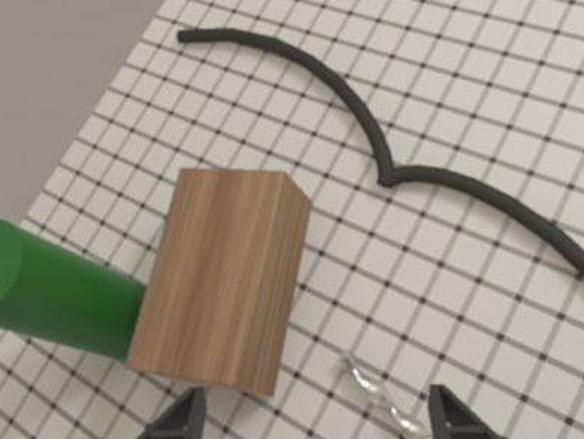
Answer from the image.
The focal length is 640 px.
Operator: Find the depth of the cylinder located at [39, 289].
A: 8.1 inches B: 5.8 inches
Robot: A
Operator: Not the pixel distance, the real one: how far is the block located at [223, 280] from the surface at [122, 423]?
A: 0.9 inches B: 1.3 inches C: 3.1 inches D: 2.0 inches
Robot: C
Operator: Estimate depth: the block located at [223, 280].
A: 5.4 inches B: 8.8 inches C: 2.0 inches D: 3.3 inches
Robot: B
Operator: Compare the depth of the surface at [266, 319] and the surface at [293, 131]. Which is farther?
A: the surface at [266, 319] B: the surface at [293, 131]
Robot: B
